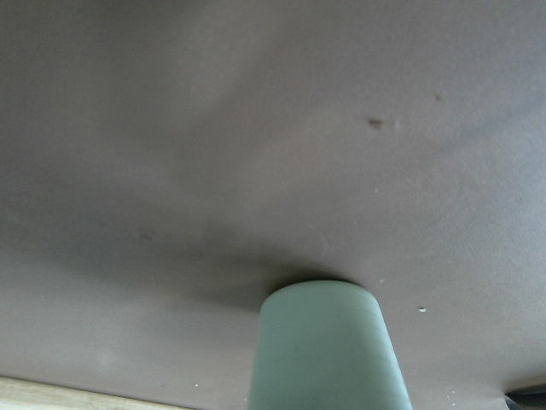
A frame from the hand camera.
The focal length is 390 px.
Prompt: depth from camera for the table at (230, 188)
A) 0.13 m
B) 0.22 m
C) 0.08 m
Response: A

Prompt: From where this photo was taken, how far away is point (456, 348)?
A) 0.08 m
B) 0.15 m
C) 0.45 m
D) 0.26 m
Response: D

Prompt: How much distance separates the camera from point (295, 28)?
A) 0.09 m
B) 0.01 m
C) 0.03 m
D) 0.05 m
Response: A

Prompt: Tell me the distance from the viewpoint to point (371, 381).
A) 0.15 m
B) 0.03 m
C) 0.32 m
D) 0.07 m
Response: A

